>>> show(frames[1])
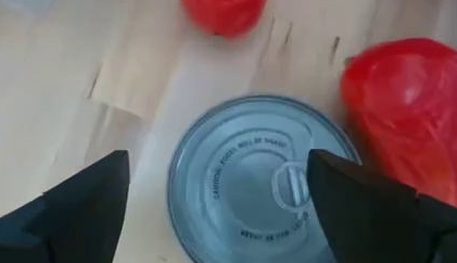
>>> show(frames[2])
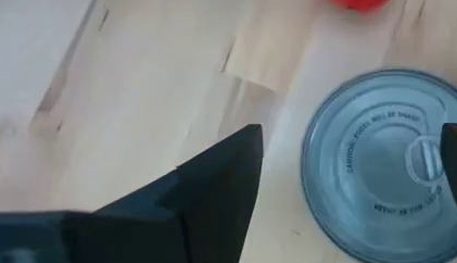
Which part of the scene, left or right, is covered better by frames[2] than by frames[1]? left
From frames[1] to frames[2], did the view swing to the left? yes
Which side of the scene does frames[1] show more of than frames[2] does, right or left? right
